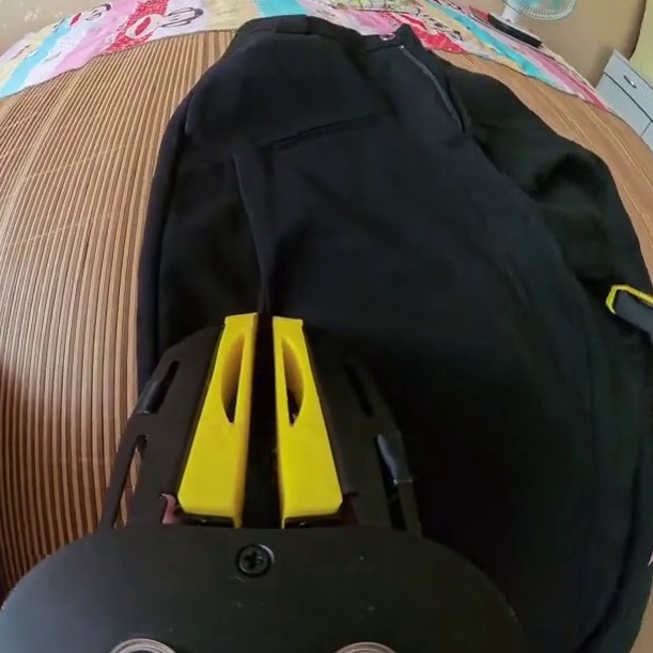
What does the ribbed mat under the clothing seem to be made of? Bamboo strips
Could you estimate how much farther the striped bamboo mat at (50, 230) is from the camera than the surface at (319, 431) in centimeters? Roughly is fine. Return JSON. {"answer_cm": 9}
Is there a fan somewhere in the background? Yes, at the top right.
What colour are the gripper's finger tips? Yellow
